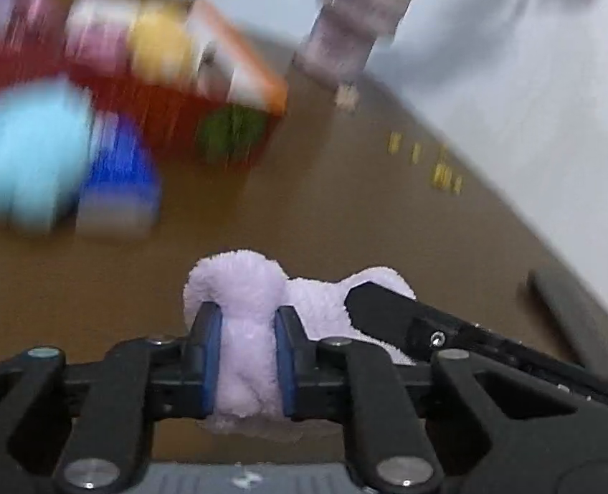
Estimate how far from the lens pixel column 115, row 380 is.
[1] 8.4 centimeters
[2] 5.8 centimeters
[1] 8.4 centimeters
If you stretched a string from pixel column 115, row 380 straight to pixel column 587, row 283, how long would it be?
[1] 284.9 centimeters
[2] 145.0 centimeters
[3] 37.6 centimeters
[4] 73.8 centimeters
[4] 73.8 centimeters
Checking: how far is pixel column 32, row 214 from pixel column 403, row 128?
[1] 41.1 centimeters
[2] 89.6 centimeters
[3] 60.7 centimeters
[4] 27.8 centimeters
[3] 60.7 centimeters
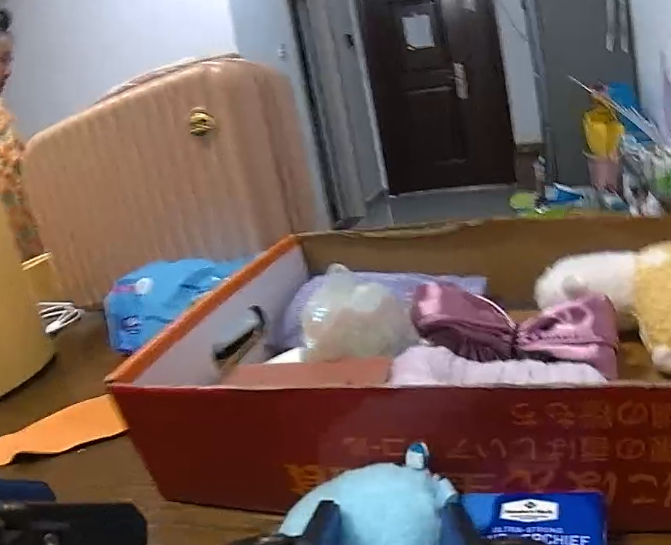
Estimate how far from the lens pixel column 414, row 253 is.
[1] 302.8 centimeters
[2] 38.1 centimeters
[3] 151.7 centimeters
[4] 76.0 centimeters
[2] 38.1 centimeters
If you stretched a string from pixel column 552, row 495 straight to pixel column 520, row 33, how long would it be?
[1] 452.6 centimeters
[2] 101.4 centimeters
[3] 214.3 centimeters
[1] 452.6 centimeters
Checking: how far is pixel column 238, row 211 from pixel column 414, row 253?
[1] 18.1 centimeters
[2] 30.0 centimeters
[1] 18.1 centimeters
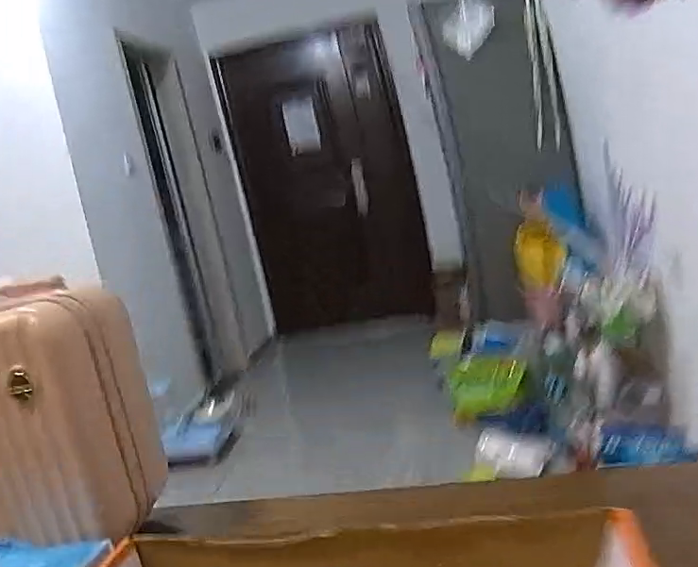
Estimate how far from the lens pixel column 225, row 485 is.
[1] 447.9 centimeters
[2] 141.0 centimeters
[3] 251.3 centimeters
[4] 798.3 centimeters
[3] 251.3 centimeters
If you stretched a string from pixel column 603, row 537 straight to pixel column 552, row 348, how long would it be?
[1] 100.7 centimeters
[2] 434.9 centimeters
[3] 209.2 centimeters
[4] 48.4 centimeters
[3] 209.2 centimeters
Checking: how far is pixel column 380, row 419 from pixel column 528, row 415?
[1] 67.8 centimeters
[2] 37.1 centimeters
[1] 67.8 centimeters
